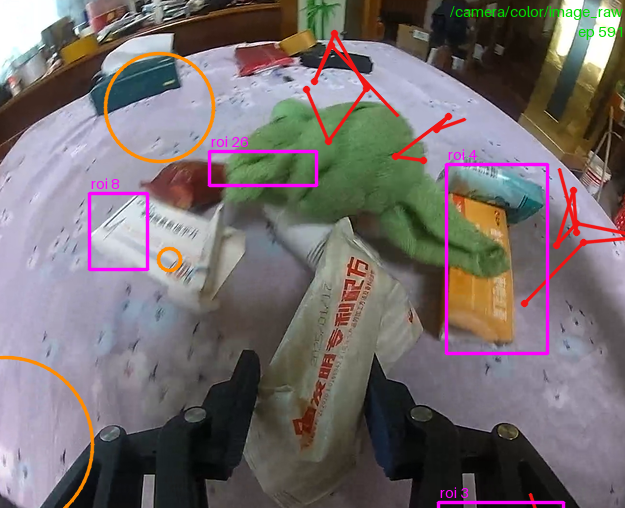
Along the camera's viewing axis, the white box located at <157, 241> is 17 cm out.
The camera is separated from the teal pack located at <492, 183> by 17 cm.
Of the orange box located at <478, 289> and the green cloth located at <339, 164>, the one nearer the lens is the green cloth.
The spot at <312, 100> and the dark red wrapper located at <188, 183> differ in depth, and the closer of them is the dark red wrapper located at <188, 183>.
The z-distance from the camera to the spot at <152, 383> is 13 cm.
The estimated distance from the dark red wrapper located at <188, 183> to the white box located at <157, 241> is 4 cm.
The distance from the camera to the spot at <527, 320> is 16 cm.
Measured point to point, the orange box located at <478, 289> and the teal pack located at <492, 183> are 8 cm apart.
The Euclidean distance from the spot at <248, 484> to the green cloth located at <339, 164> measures 15 cm.
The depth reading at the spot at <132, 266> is 18 cm.
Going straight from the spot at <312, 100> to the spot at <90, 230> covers 28 cm.
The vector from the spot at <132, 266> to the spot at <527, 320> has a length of 28 cm.
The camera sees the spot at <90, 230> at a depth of 20 cm.
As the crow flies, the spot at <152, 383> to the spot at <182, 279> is 6 cm.
